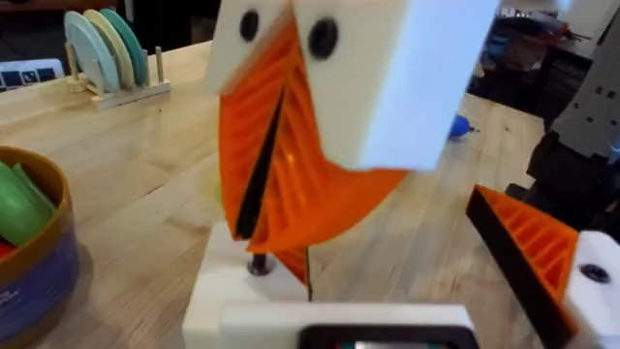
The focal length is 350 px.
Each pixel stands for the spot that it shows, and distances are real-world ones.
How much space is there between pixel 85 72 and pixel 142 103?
9.0 cm

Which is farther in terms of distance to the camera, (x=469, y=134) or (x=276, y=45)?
(x=469, y=134)

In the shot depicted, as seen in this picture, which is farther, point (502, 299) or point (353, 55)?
point (502, 299)

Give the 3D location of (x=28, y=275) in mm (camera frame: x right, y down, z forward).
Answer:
(-167, 58, 211)

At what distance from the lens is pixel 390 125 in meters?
0.089

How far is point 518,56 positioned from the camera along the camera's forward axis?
1.683 meters

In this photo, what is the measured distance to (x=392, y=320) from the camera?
0.085m

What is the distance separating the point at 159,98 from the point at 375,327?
22.92 inches

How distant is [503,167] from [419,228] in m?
0.269

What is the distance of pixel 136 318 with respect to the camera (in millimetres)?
282

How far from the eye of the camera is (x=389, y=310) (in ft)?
0.287

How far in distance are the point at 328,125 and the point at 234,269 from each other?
0.174 feet

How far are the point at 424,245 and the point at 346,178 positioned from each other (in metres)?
0.336

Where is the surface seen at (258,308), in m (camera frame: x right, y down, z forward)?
(-0.012, 0.033, 0.088)

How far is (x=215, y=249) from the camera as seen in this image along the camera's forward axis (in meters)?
0.117

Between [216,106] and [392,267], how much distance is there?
390mm

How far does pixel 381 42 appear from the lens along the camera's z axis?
84 mm

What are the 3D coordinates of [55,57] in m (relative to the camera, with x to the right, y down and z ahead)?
(-0.940, -0.450, 1.317)

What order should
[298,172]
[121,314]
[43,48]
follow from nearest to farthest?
[298,172] → [121,314] → [43,48]

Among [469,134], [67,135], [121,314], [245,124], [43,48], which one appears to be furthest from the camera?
[43,48]

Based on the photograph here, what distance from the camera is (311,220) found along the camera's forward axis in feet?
0.387

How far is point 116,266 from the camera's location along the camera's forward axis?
0.317m

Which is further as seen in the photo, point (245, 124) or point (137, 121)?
point (137, 121)
